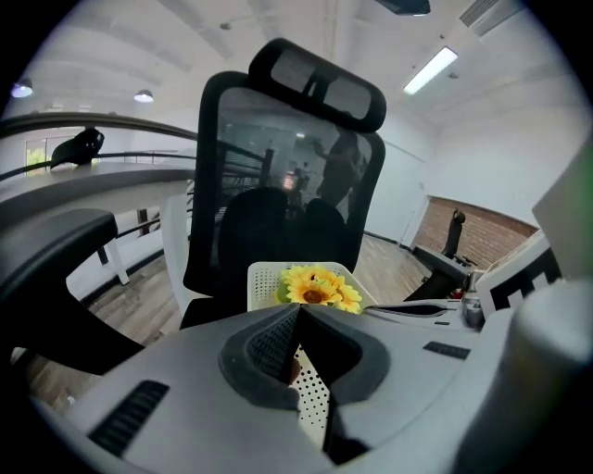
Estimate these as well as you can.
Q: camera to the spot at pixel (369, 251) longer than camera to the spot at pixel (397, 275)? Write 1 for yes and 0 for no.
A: 1
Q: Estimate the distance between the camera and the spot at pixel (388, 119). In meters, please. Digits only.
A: 2.25
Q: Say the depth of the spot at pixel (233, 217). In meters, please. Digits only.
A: 0.29
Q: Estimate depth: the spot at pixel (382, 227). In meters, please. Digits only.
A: 3.16
